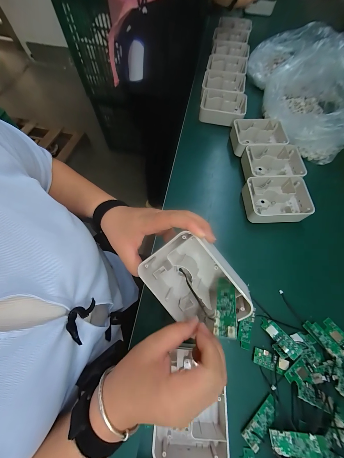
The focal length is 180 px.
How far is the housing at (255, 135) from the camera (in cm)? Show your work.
Endpoints: (230, 141), (282, 126)
Real size ≈ 14.4 cm
Size in the image = √((282 − 230)² + (141 − 126)²) = 54 px
Distance = focal length × real size / size in the image = 180 × 14.4 / 54 = 48.0 cm
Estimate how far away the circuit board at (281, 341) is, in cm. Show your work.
Endpoints: (261, 324), (300, 354)
Real size ≈ 8.4 cm
Size in the image = √((300 − 261)² + (354 − 324)²) = 49 px
Distance = focal length × real size / size in the image = 180 × 8.4 / 49 = 30.9 cm
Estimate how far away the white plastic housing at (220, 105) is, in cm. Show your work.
Endpoints: (200, 104), (246, 111)
Real size ≈ 13.7 cm
Size in the image = √((246 − 200)² + (111 − 104)²) = 47 px
Distance = focal length × real size / size in the image = 180 × 13.7 / 47 = 52.5 cm
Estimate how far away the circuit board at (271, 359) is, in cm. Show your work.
Endpoints: (253, 353), (288, 367)
Real size ≈ 6.3 cm
Size in the image = √((288 − 253)² + (367 − 353)²) = 38 px
Distance = focal length × real size / size in the image = 180 × 6.3 / 38 = 29.8 cm
